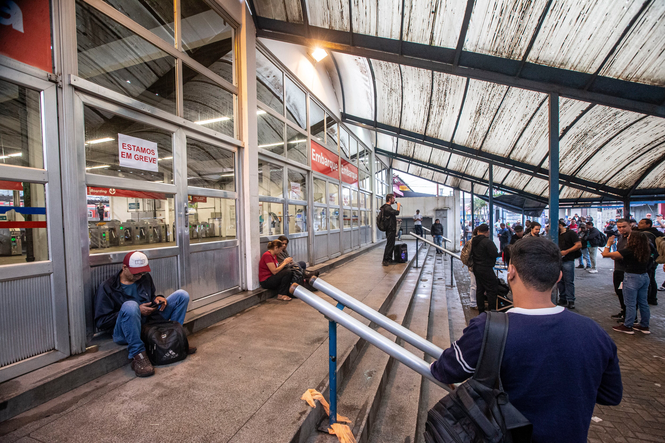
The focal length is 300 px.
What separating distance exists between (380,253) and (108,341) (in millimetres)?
8684

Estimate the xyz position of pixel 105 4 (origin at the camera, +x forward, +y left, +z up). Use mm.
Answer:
(2830, 2169, 2078)

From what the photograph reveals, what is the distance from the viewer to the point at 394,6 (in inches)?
172

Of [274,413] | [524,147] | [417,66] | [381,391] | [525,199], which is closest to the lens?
[274,413]

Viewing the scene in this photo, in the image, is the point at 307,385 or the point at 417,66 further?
the point at 417,66

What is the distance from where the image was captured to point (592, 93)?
4211 mm

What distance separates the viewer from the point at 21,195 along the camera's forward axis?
2266mm

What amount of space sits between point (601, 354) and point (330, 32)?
5614 millimetres

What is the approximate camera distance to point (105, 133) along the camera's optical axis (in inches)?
113

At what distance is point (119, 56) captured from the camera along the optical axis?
3051 millimetres

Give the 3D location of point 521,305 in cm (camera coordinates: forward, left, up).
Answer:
(117, -74, -33)

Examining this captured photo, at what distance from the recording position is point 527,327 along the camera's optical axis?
3.40ft

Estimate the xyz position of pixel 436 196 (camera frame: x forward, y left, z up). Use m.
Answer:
(19.23, -6.73, 1.63)

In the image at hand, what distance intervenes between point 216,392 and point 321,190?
6048 millimetres

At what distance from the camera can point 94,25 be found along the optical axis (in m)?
2.78

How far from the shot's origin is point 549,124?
4688mm

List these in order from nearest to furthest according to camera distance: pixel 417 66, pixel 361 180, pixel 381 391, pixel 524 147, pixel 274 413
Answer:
pixel 274 413 < pixel 381 391 < pixel 417 66 < pixel 524 147 < pixel 361 180

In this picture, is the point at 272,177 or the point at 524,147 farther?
the point at 524,147

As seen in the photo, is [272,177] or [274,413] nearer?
[274,413]

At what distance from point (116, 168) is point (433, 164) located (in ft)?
38.5

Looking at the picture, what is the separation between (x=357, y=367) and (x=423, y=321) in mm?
2004

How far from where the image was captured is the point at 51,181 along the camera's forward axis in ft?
7.82

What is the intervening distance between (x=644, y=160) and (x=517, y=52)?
457 centimetres
